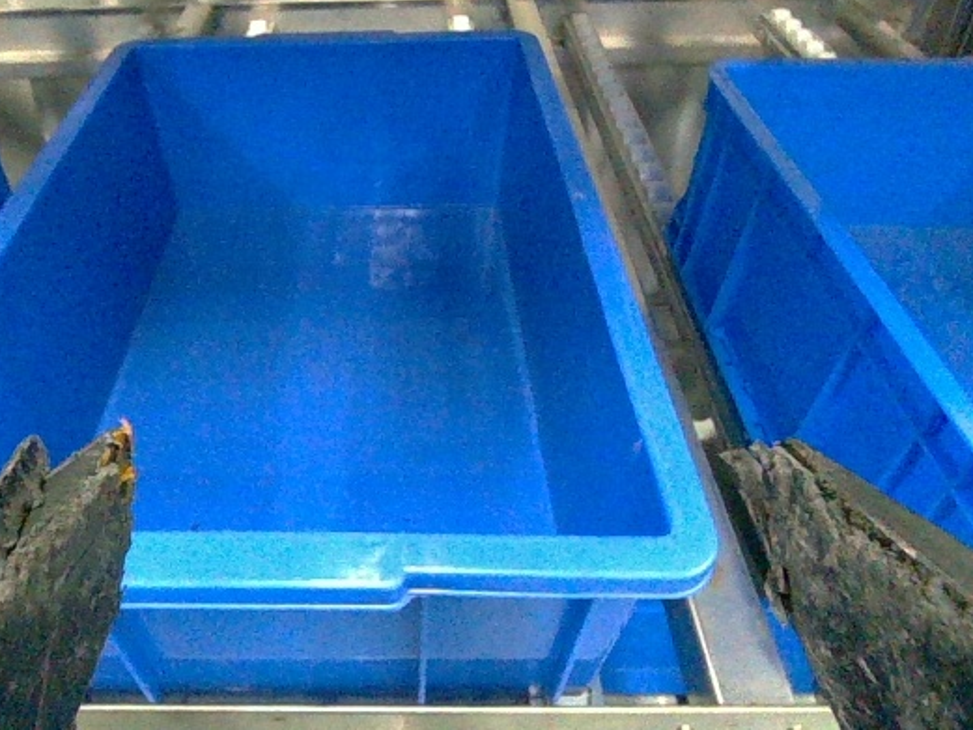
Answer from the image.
Query: Determine the left-right offset of the box at (352,553) from the fingertips.
A) 2cm to the left B) 2cm to the right
Result: A)
Query: In the gripper's camera frame: up or down to point at the box at (352,553)?
A) up B) down
Result: B)
Query: What's the forward offset of the box at (352,553) from the fingertips along the tool axis?
A) 2cm B) 3cm C) 6cm D) 11cm
Result: D)
